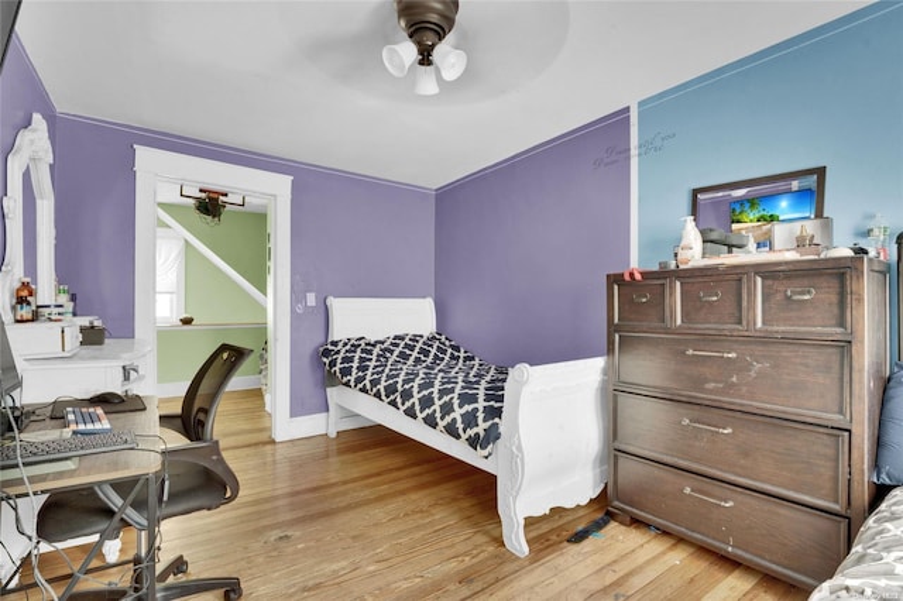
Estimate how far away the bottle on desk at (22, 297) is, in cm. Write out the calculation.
Edge pixels: (23, 277), (23, 323)
Physical size ≈ 20.4 cm
Apparent size = 323 - 277 = 46 px
Focal length ≈ 440 px
Distance = focal length * physical size / apparent size = 440 * 20.4 / 46 = 195.1 cm
